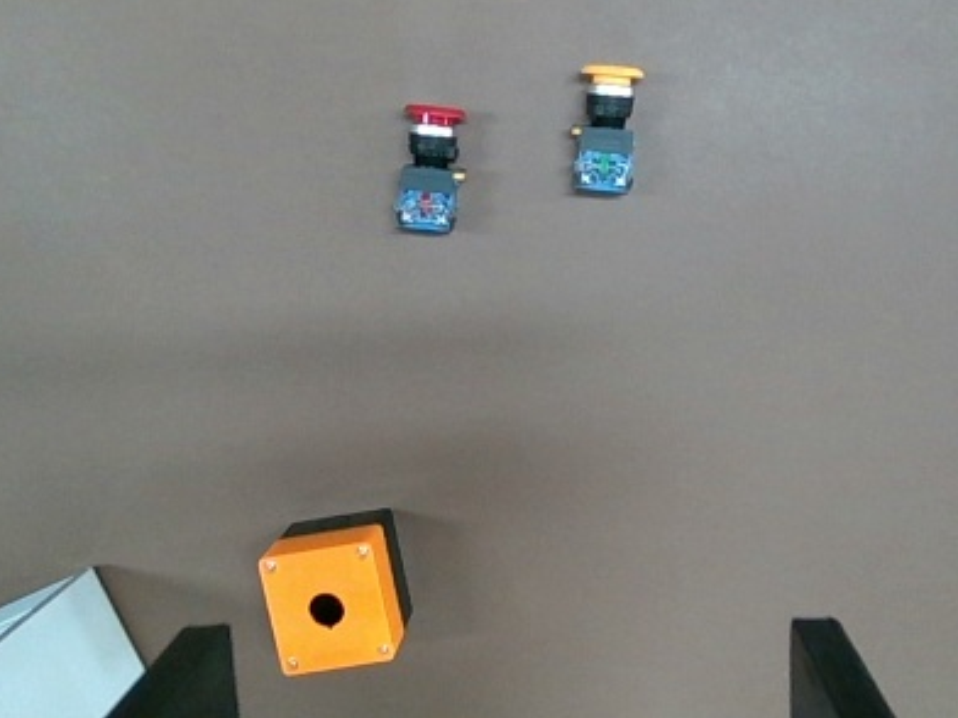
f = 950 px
Question: From the camera's view, is it untrue that the orange-capped button at (612, 133) is not to the left of the red-capped button at (433, 172)?
Answer: no

Question: Looking from the camera, should the label 'the orange-capped button at (612, 133) is on the left of the red-capped button at (433, 172)' be rejected?
Answer: yes

